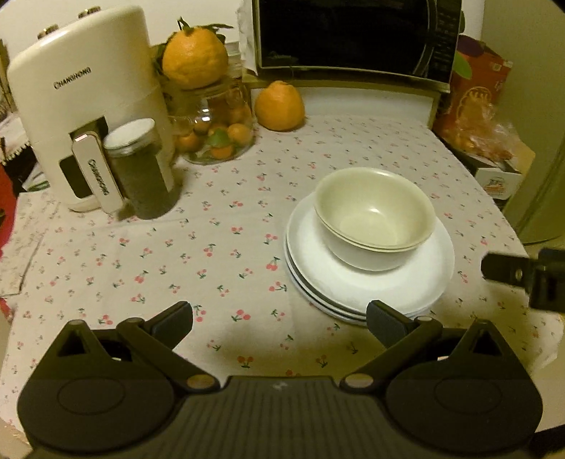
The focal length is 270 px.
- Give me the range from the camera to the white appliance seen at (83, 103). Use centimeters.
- 24.1 centimeters
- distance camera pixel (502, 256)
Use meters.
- 0.123 meters
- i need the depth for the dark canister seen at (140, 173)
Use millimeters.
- 286 millimeters
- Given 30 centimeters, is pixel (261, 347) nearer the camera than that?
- Yes
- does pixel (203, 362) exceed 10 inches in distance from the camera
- No
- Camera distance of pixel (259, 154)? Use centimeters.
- 42.4 centimeters
